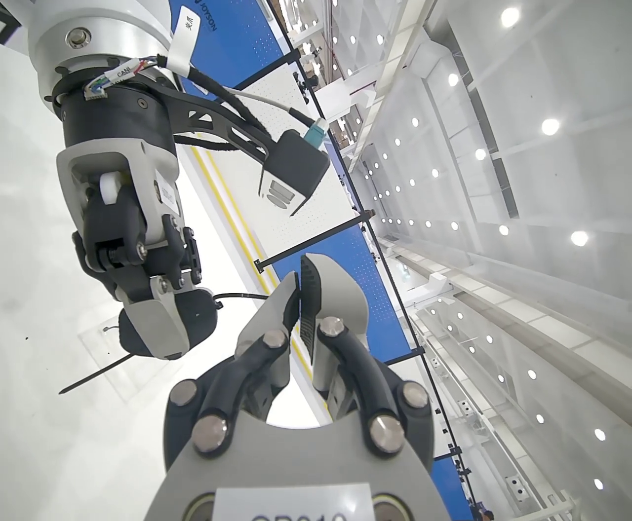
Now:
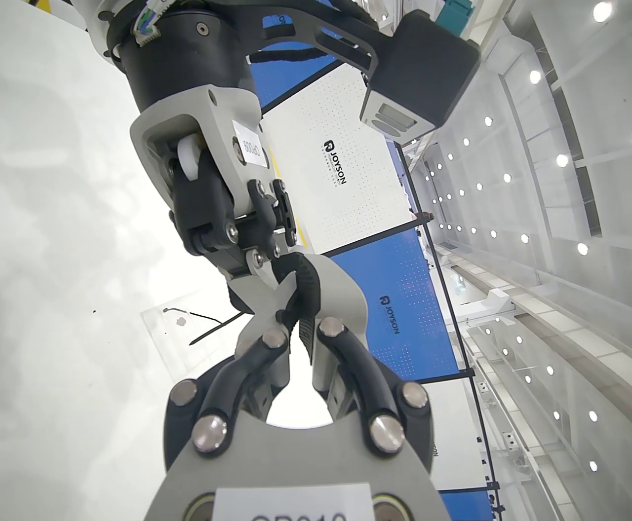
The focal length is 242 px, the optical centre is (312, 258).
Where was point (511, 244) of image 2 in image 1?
[444, 232]
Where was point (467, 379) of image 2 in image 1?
[419, 356]
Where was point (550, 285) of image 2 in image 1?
[480, 265]
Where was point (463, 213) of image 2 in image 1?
[401, 208]
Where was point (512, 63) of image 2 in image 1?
[433, 67]
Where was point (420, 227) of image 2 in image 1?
[364, 223]
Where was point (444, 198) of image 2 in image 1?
[383, 194]
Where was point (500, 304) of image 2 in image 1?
[440, 286]
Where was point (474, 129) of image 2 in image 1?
[403, 129]
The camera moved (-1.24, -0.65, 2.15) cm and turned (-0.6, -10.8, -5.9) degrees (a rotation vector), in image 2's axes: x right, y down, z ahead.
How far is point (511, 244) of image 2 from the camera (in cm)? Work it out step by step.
Match in image 1: (444, 232)
Lens distortion: too large to triangulate
Estimated depth ≈ 572.0 cm
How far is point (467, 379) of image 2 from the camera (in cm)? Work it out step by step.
Match in image 1: (419, 356)
Lens distortion: small
Corrected for the turn = (419, 356) rotated by (0.6, 10.8, 5.9) degrees = (466, 377)
Shift in y = 377 − 379 = -2 px, too small to triangulate
Estimated depth ≈ 213.3 cm
